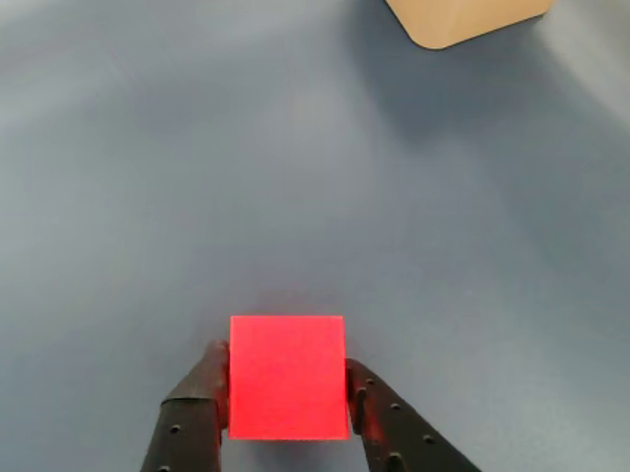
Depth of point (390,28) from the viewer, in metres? 0.222 m
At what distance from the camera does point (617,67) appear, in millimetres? 218 mm
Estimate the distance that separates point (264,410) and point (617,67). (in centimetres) 19.6 cm
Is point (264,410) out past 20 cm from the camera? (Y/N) N
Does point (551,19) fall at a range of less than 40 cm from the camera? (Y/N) Y
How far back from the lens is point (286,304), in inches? 7.0 in
